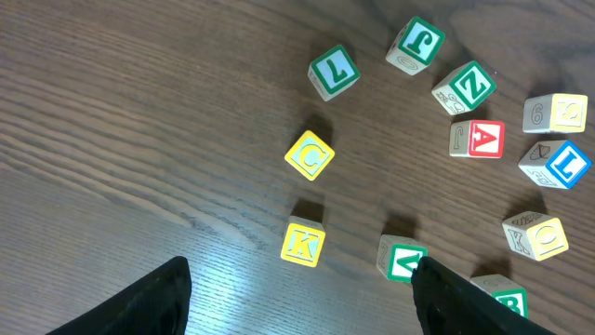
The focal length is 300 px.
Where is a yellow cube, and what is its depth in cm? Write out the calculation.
Position in the image: (309, 156)
Endpoints: (297, 169), (322, 141)
Size in pixels = √((322 − 297)² + (169 − 141)²) = 38 px
Real size ≈ 2.9 cm
Depth = focal length × real size ÷ size in pixels = 300 × 2.9 ÷ 38 = 22.9 cm
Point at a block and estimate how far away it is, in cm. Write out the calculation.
Position in the image: (414, 49)
Endpoints: (397, 35), (433, 57)
Size in pixels = √((433 − 397)² + (57 − 35)²) = 42 px
Real size ≈ 3.4 cm
Depth = focal length × real size ÷ size in pixels = 300 × 3.4 ÷ 42 = 24.3 cm
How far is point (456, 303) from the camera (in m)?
0.071
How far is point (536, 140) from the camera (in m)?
0.278
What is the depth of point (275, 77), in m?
0.266
